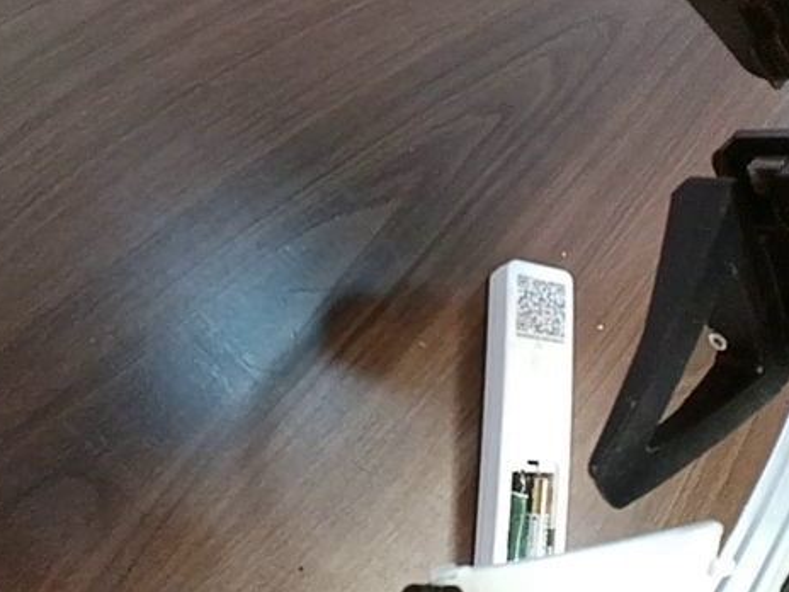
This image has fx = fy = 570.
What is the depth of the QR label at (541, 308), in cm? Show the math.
True size ≈ 2.6 cm
Edge pixels: (541, 281), (541, 339)
Apparent size = 339 − 281 = 58 px
Depth = focal length × true size ÷ apparent size = 570 × 2.6 ÷ 58 = 25.6 cm
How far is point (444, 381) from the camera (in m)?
0.250
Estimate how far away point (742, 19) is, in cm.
8.7
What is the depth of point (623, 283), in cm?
30.0
